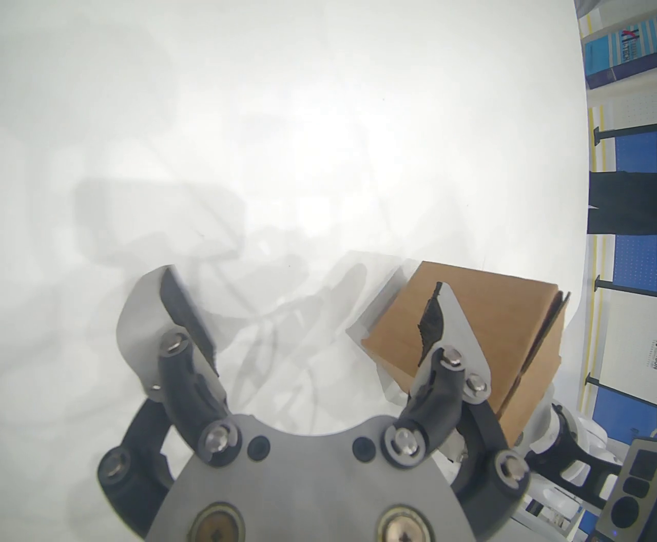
Point (567, 461) is at a depth of 16.7 centimetres.
The distance separating point (132, 27) and point (186, 150) is roughly 5.0 centimetres.
When point (330, 333) and point (90, 298) are compared by distance to the camera, the closer is point (90, 298).
